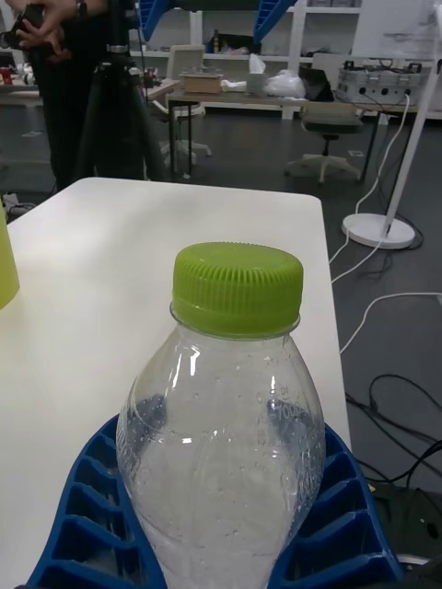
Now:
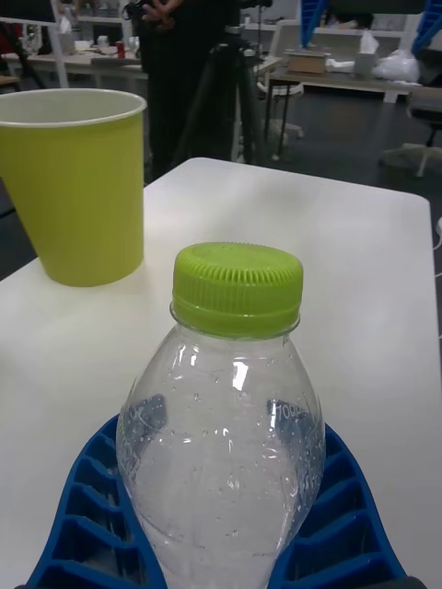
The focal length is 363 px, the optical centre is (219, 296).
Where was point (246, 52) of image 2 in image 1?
[131, 71]
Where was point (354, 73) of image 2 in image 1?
[247, 91]
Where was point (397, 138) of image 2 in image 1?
[297, 150]
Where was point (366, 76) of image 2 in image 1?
[259, 94]
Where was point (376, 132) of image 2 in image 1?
[278, 146]
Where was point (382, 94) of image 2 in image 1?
[280, 112]
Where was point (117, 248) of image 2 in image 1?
out of view
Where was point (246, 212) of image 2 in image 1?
[139, 228]
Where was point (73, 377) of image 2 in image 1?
out of view
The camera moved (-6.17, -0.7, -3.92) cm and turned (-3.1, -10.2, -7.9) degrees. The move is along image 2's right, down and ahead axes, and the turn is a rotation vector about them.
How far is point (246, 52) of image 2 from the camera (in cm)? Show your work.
In image 1: (131, 71)
Lens distortion: small
Corrected for the turn = (131, 71) rotated by (3.1, 10.2, 7.9) degrees = (228, 42)
Disparity in x = 228 - 246 = -18 px
Pixels from centre = 228 - 219 = 9 px
Depth = (focal length × move right - pixels from centre × move ahead) / disparity = (363 × (-6.17) - 9 × (-3.92)) / (-18) = (-2239.71 - (-35.28)) / (-18) = -2204.43 / (-18) = 122.5 cm
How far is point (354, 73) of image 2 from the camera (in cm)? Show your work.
In image 1: (247, 91)
Lens distortion: small
Corrected for the turn = (247, 91) rotated by (3.1, 10.2, 7.9) degrees = (347, 67)
Disparity in x = 347 - 354 = -7 px, too small to triangulate
Estimated depth ≈ 238.9 cm
